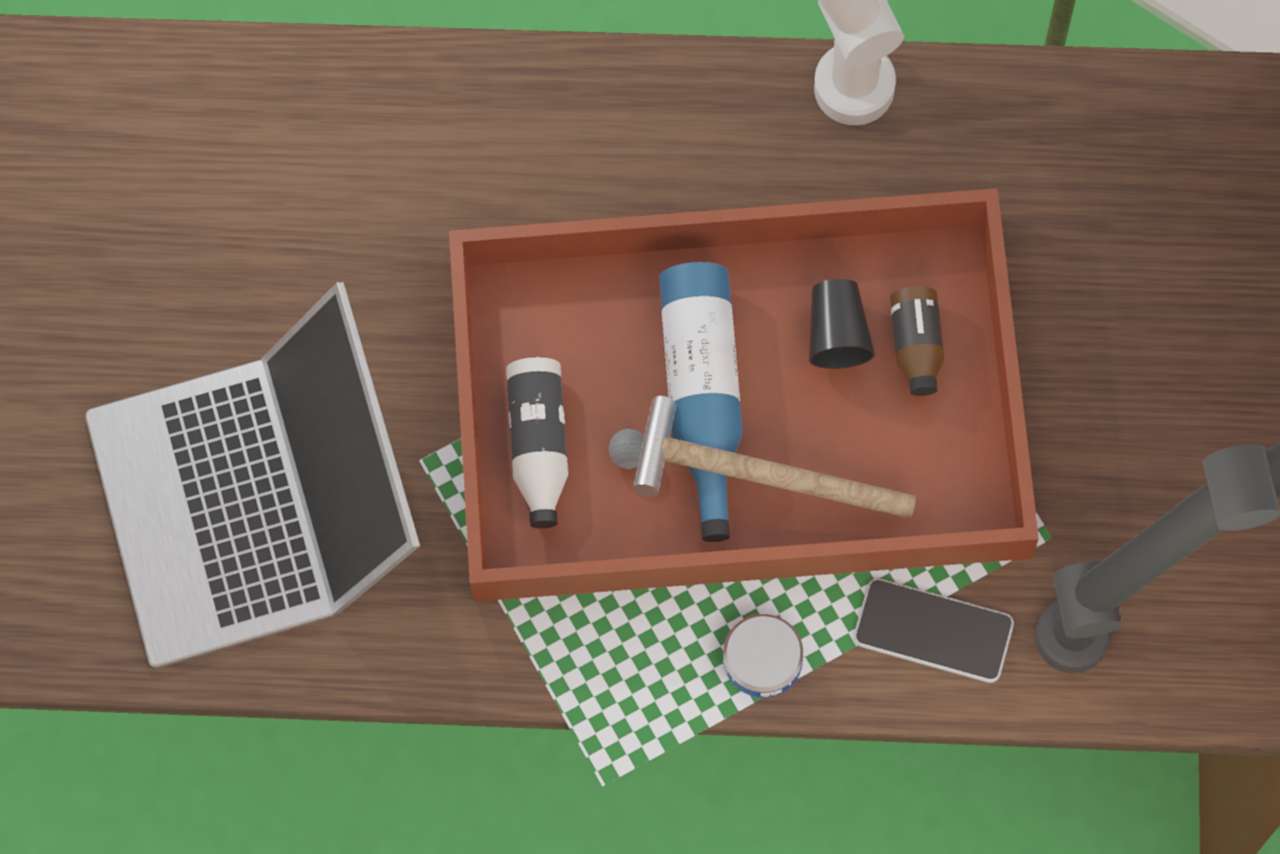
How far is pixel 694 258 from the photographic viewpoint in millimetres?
3573

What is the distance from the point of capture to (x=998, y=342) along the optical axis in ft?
11.47

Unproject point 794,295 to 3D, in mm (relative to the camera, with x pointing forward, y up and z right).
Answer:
(3557, 145, 171)

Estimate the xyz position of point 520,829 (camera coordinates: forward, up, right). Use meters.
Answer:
(4.227, -0.528, -0.157)

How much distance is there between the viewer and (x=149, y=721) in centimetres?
428.4

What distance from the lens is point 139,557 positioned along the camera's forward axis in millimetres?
3469

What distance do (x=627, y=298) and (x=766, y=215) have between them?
0.18 m

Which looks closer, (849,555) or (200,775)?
(849,555)

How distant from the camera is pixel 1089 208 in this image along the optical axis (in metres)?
3.58

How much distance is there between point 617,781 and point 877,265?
0.98 meters

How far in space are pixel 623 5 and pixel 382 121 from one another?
103.2cm

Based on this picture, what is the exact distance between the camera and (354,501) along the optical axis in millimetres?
3394

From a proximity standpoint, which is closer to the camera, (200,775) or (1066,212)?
(1066,212)

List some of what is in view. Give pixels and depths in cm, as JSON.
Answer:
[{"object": "phone", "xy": [933, 630], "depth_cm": 342.7}, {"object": "bottle", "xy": [537, 435], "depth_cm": 345.0}]

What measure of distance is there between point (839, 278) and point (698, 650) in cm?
45.1

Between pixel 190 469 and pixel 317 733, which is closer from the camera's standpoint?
pixel 190 469

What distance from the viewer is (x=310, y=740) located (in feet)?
14.01

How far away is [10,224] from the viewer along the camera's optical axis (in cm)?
360.9
